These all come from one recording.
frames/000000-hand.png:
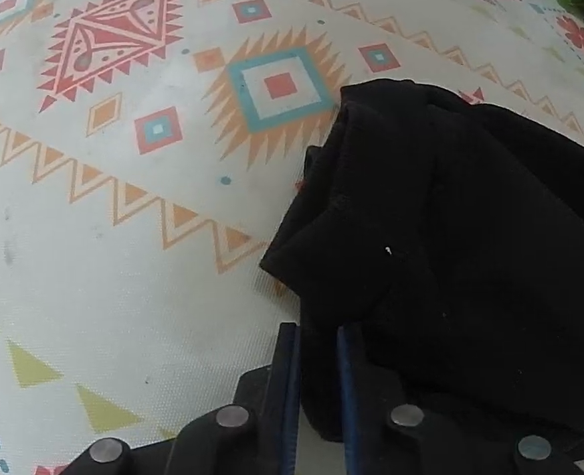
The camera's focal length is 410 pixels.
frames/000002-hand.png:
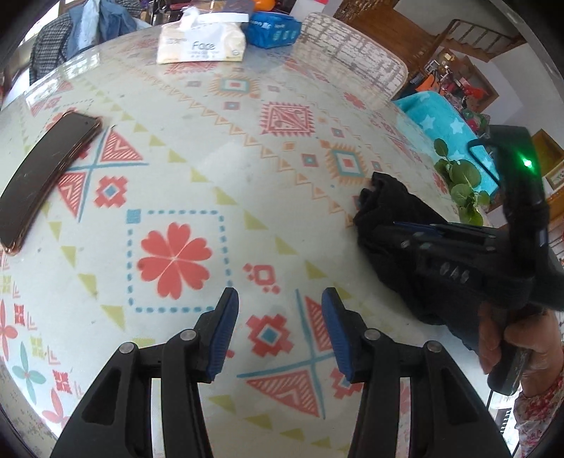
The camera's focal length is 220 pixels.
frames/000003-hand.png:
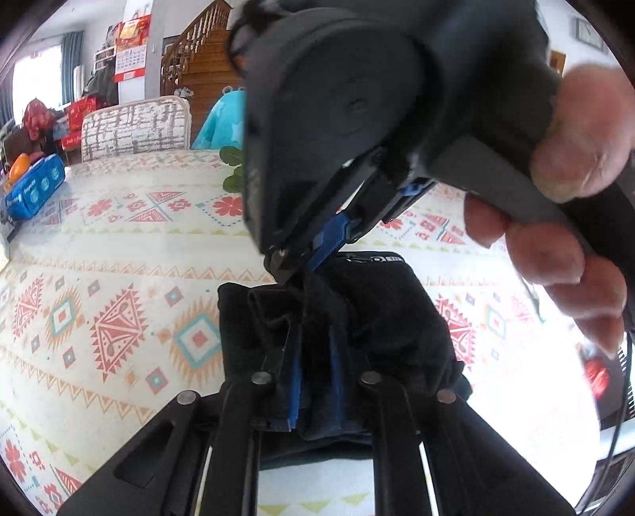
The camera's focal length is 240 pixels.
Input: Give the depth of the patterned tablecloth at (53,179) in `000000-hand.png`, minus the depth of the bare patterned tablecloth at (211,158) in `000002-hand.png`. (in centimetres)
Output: -3.8 cm
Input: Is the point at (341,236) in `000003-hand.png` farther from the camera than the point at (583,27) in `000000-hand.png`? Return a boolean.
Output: false
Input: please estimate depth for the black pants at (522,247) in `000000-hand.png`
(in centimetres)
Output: approximately 12.9 cm
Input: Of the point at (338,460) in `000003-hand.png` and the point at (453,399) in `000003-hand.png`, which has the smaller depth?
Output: the point at (453,399) in `000003-hand.png`
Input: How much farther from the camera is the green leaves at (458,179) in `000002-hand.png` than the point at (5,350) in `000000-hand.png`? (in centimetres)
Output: 23.4 cm
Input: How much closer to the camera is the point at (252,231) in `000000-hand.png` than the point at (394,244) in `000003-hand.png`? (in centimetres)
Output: 19.7 cm
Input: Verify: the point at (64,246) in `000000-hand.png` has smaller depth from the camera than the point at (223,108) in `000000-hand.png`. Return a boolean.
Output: true
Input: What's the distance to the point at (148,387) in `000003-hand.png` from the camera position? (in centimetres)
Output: approximately 14.9 cm
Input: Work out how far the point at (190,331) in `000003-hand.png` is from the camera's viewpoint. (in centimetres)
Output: approximately 19.6 cm
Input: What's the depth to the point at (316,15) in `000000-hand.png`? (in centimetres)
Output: approximately 19.6 cm
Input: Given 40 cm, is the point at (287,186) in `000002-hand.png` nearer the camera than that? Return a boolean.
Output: true
